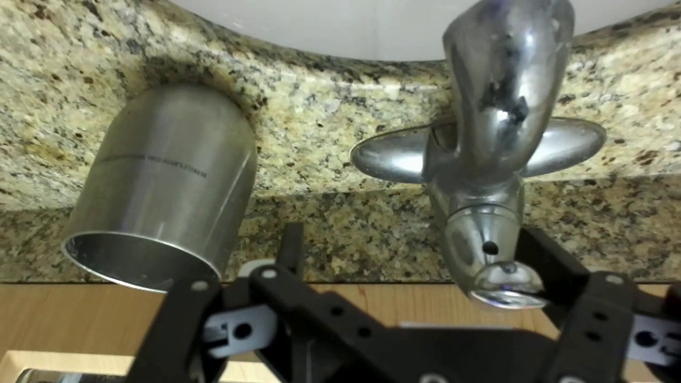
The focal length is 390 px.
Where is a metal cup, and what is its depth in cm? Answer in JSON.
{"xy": [165, 181], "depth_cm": 18.5}
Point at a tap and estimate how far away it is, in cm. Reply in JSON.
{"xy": [505, 101], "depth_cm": 13.3}
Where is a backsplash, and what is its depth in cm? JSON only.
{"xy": [361, 234], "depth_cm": 29.3}
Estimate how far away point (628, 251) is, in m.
0.240
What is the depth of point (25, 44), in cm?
22.3
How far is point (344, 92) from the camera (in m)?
0.230
